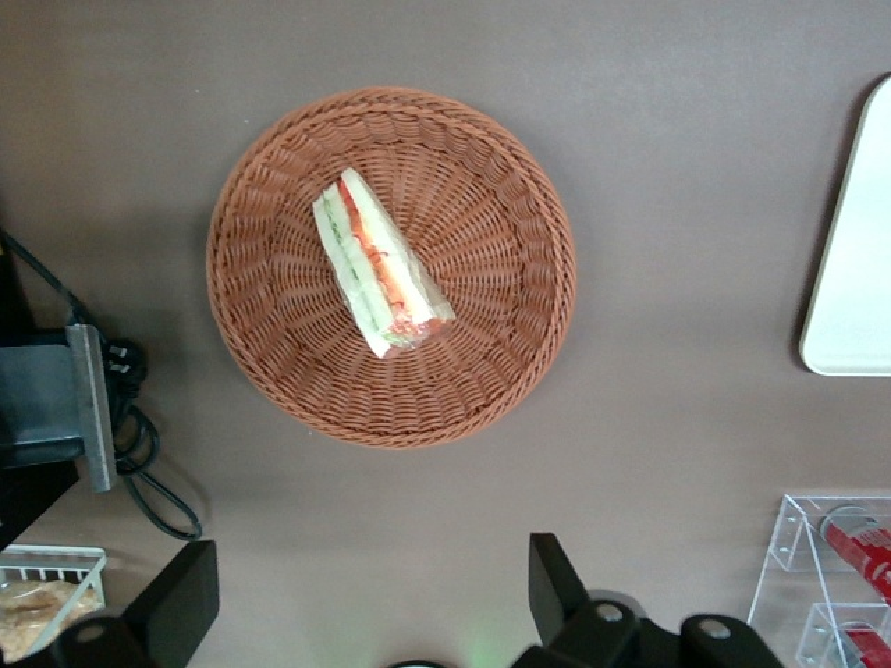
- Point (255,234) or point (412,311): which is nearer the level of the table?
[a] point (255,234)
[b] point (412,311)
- a
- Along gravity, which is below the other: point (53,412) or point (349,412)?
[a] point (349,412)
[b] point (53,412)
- a
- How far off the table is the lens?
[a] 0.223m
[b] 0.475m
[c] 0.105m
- b
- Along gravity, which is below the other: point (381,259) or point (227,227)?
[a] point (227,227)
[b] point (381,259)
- a
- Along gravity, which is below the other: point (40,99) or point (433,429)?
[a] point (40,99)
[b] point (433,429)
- a
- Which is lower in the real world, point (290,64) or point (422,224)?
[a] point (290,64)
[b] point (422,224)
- a
